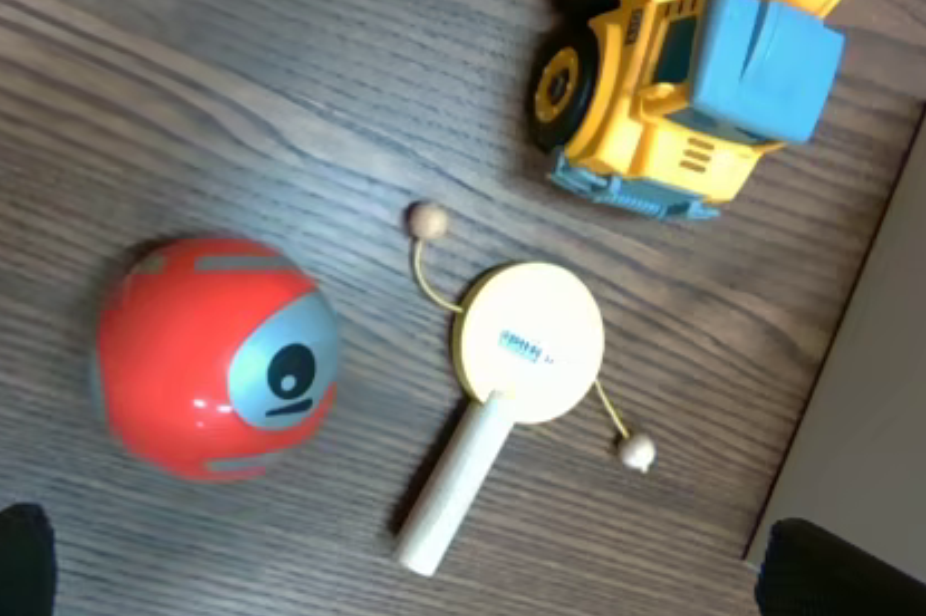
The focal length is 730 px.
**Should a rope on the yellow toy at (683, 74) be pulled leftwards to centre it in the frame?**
yes

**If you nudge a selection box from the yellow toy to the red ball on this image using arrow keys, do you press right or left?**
left

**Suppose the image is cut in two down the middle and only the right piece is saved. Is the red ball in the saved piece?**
no

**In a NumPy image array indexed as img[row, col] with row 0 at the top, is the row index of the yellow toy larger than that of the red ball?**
no

